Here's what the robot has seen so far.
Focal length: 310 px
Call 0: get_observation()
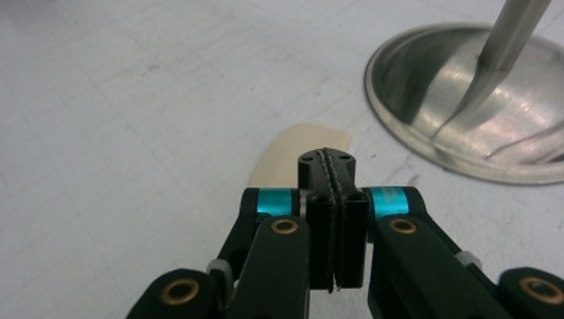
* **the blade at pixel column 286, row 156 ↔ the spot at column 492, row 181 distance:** 105 mm
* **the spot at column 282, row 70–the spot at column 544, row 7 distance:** 148 mm
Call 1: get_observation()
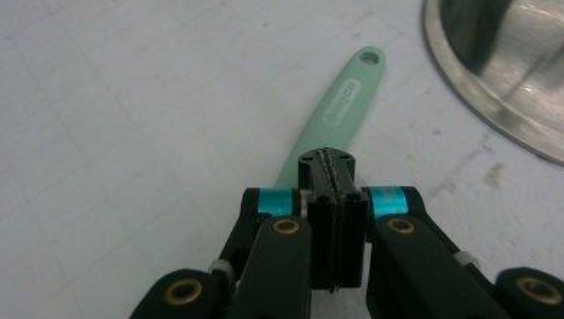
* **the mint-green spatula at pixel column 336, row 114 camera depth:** 122 mm
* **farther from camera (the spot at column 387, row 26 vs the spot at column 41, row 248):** the spot at column 387, row 26
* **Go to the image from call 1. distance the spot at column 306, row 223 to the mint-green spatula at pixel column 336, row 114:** 63 mm
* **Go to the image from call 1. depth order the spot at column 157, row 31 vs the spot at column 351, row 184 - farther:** the spot at column 157, row 31
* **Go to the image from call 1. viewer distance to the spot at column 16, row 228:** 116 mm
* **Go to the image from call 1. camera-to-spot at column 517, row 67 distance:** 122 mm
